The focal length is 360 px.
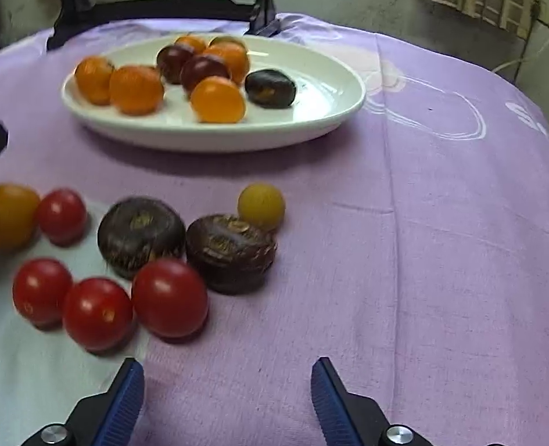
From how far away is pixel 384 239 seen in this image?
0.647 feet

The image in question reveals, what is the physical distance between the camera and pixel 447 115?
1.092 feet

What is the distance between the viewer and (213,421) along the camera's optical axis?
0.376ft

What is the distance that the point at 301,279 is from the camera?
0.170 meters

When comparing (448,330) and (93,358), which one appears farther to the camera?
(448,330)

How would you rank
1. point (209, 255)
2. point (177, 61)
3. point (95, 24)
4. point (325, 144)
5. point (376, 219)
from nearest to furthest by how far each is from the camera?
point (209, 255), point (376, 219), point (325, 144), point (177, 61), point (95, 24)

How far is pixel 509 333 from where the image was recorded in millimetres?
154

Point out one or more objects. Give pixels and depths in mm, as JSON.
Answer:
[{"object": "tomatoes", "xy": [169, 297], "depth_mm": 127}]

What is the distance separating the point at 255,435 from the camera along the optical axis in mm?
113

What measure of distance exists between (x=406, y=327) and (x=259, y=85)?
0.214 metres

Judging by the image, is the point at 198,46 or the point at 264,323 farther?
the point at 198,46

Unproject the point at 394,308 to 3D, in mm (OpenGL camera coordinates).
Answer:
(58, -39, -162)

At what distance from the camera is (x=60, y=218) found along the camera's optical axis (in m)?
0.160

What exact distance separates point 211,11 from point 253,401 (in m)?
0.521

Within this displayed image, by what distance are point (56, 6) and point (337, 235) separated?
5.031 feet

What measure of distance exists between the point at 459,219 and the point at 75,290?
8.81 inches

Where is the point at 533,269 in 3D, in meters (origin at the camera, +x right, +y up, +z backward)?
(0.174, -0.023, -0.192)

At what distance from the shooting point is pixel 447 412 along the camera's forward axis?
4.85 inches
